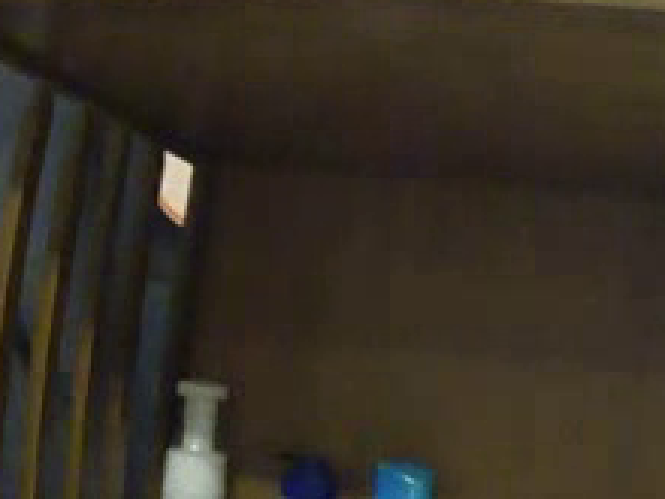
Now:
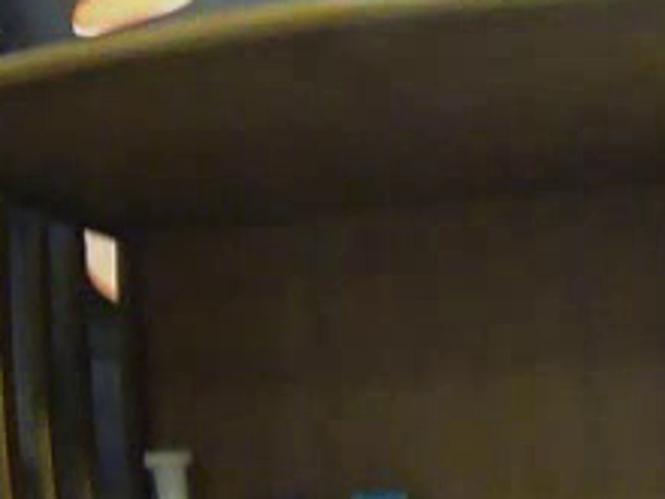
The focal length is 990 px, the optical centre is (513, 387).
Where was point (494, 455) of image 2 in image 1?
[524, 448]
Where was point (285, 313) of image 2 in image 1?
[347, 272]
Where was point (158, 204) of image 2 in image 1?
[243, 138]
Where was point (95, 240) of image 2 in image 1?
[173, 163]
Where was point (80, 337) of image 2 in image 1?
[140, 256]
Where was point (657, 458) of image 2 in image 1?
out of view
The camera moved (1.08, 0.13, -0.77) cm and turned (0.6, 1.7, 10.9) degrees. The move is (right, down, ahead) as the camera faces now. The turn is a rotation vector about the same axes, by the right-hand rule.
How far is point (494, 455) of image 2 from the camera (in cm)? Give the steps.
Same point in image 1: (524, 448)
Lens distortion: too large to triangulate
Estimated depth: about 72.6 cm
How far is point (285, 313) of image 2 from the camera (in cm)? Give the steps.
Same point in image 1: (347, 272)
Lens distortion: too large to triangulate
Estimated depth: about 74.3 cm
